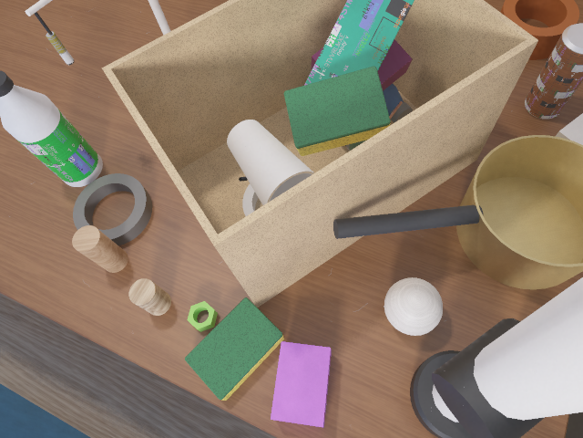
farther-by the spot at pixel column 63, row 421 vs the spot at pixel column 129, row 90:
78.9 cm
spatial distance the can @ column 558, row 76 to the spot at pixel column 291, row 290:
45.4 cm
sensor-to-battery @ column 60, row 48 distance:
53.2 cm
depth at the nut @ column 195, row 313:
57.2 cm
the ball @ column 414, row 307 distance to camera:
49.3 cm
